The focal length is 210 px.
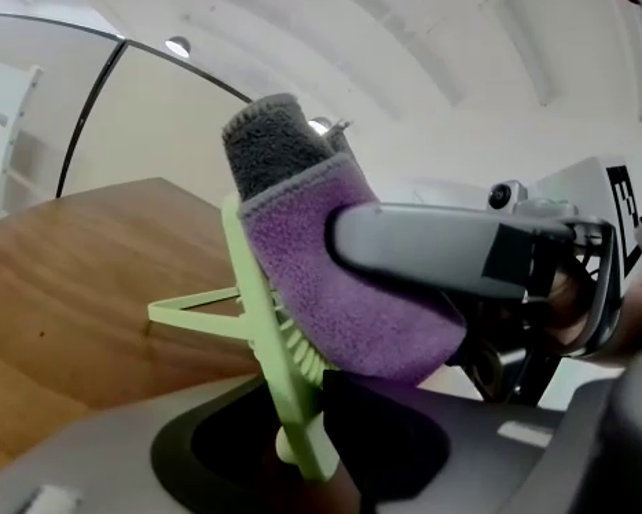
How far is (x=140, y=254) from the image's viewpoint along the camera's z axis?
15.8 centimetres

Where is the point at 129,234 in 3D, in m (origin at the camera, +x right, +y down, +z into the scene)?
(-0.203, -0.028, 0.169)

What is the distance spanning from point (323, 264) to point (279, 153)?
4.2 centimetres

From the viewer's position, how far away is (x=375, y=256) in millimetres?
70

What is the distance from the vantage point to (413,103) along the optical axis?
10.244 feet

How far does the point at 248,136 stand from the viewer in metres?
0.06

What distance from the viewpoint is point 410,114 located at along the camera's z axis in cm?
335.5

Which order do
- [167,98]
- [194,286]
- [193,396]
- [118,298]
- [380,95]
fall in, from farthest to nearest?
[380,95] > [167,98] > [194,286] > [118,298] > [193,396]

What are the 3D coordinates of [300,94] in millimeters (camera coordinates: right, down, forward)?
(-381, -3701, 4051)

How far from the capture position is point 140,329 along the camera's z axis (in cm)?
10.1

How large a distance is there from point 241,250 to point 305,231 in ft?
0.11

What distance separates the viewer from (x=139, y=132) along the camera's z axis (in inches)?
13.48

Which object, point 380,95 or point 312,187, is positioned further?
point 380,95

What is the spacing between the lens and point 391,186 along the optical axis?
12.426ft

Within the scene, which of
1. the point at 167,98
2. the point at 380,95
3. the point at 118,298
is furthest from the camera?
the point at 380,95

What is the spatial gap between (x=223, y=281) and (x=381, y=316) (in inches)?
7.85

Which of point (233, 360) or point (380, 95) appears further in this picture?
point (380, 95)

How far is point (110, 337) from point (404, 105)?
14.912 feet

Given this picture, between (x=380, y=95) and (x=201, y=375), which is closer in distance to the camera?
(x=201, y=375)

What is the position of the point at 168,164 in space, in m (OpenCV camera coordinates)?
(-0.357, -0.230, 0.399)

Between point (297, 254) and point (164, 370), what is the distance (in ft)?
0.36

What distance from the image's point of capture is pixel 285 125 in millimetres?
64

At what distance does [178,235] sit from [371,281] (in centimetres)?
26.7
